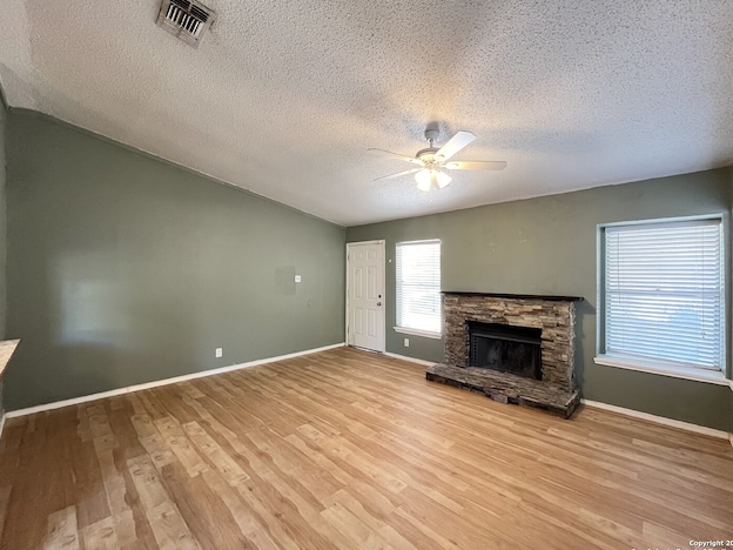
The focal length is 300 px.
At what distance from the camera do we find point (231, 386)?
3901 mm

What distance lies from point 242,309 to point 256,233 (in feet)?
4.06

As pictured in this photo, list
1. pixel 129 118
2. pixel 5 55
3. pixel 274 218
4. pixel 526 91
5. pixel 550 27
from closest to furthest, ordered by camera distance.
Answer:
pixel 550 27 < pixel 526 91 < pixel 5 55 < pixel 129 118 < pixel 274 218

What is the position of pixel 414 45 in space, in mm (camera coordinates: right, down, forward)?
(273, -1314, 1692)

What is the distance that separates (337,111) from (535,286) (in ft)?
10.1

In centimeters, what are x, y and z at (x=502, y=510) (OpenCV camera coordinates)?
(83, 144, 182)

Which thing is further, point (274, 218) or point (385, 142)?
point (274, 218)

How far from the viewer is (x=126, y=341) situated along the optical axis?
3667 mm

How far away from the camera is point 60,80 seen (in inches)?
102

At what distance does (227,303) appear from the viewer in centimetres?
451

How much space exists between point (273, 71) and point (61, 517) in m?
3.10

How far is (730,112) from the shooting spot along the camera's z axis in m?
1.95

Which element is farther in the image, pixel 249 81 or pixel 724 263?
pixel 724 263

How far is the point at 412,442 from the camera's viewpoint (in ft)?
8.46

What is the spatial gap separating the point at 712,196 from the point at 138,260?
6148 mm

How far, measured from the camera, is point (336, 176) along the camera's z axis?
3741mm

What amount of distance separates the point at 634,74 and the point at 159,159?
4840 mm

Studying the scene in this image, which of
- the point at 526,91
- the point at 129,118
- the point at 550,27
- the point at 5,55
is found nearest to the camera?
the point at 550,27

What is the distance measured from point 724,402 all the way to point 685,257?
4.37ft

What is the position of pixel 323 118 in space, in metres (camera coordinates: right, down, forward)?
(-0.36, -1.34, 2.53)

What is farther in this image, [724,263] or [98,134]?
[98,134]

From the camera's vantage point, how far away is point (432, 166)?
2.38 meters

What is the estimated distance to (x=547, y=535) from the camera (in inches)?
64.7
